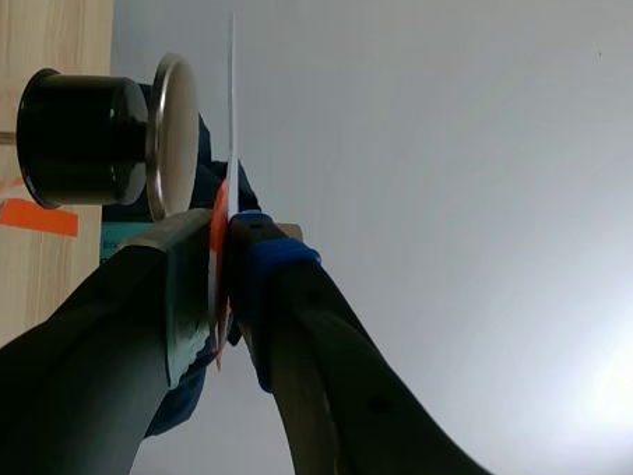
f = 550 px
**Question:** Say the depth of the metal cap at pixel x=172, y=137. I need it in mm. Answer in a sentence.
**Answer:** Seen from the camera, the metal cap at pixel x=172, y=137 lies at a depth of 142 mm.

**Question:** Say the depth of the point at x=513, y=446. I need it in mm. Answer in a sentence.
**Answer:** Seen from the camera, the point at x=513, y=446 lies at a depth of 1751 mm.

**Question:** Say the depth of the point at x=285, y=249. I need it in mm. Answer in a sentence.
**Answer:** Seen from the camera, the point at x=285, y=249 lies at a depth of 104 mm.

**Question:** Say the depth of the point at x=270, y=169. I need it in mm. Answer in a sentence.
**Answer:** Seen from the camera, the point at x=270, y=169 lies at a depth of 1099 mm.

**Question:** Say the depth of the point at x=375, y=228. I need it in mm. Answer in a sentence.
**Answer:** Seen from the camera, the point at x=375, y=228 lies at a depth of 1198 mm.

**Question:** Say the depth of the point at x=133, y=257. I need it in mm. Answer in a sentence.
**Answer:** Seen from the camera, the point at x=133, y=257 lies at a depth of 95 mm.

